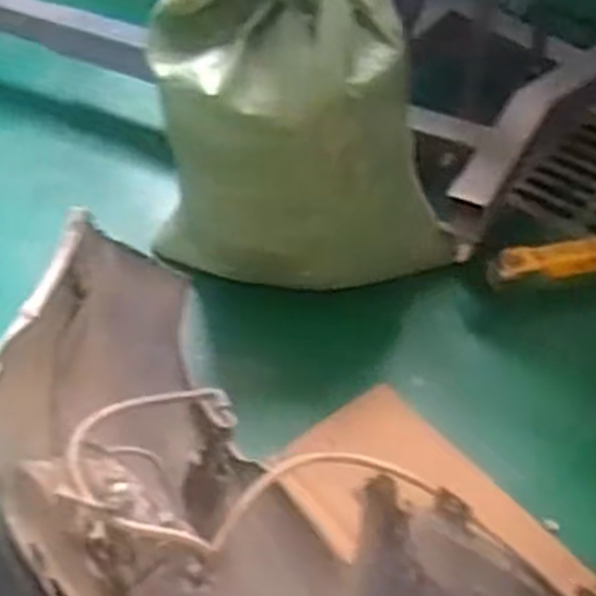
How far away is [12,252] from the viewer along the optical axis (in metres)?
2.044

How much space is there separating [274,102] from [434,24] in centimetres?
60.5

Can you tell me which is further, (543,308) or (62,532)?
(543,308)

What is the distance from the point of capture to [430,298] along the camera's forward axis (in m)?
1.885

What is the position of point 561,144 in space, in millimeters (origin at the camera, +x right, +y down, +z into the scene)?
(648, -379, 2277)

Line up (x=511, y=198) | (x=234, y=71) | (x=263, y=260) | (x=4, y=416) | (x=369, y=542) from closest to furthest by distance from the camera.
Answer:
(x=4, y=416) < (x=369, y=542) < (x=234, y=71) < (x=263, y=260) < (x=511, y=198)

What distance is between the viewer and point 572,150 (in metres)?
2.251

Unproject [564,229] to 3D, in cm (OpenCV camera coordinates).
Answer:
(58.0, -14.9, 201.3)

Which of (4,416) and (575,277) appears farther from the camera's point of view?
(575,277)

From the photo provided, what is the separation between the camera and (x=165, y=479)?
4.491ft

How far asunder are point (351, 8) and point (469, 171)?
17.49 inches

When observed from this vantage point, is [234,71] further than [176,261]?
No

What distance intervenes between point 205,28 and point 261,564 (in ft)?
3.067

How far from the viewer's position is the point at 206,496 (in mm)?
1344

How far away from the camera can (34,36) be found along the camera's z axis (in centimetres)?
229.4

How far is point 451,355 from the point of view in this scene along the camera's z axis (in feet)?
6.147

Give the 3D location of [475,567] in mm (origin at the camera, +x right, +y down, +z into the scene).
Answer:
(262, 397, 1363)

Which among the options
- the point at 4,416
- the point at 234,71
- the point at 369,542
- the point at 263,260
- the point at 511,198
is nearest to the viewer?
the point at 4,416

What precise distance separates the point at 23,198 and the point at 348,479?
1.136 m

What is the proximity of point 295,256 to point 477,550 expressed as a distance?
0.655m

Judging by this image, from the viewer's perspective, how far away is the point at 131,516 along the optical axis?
1.214m

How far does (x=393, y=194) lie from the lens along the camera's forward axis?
1.675 meters

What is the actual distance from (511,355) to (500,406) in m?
0.106
